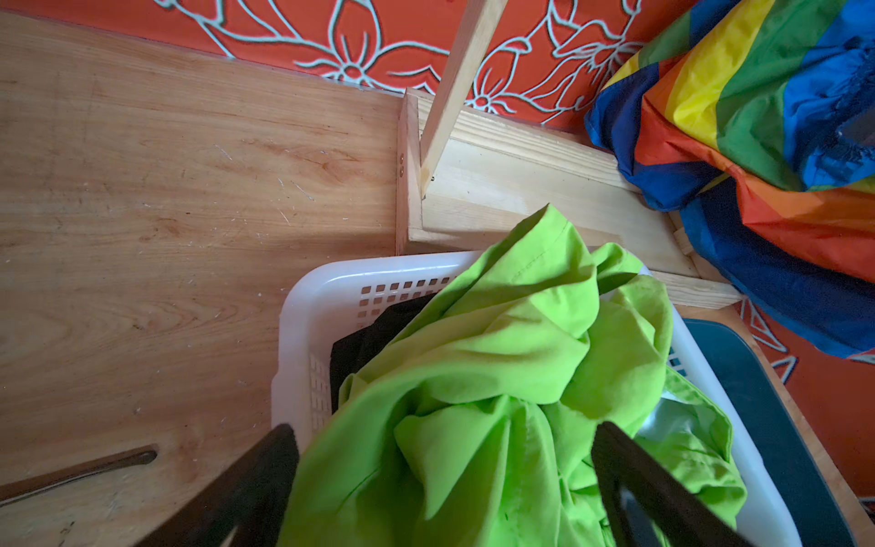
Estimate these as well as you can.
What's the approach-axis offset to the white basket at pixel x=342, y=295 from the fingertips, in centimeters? 11.3 centimeters
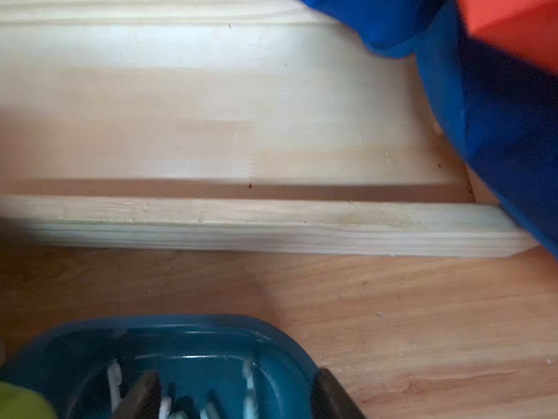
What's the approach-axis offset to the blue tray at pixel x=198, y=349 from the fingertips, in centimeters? 6.8 centimeters
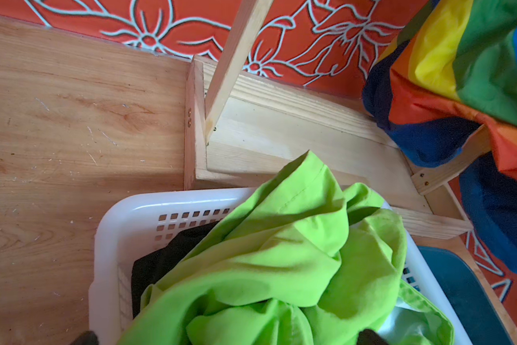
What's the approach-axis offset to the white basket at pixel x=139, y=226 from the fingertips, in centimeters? 12.3 centimeters
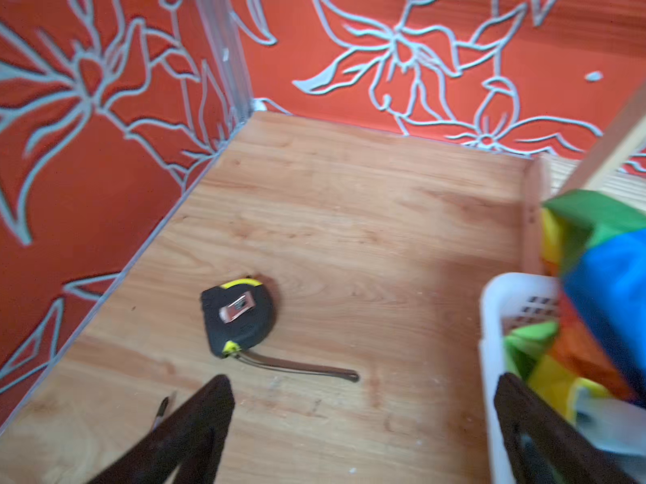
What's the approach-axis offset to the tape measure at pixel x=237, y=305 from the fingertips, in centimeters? 16.0 centimeters
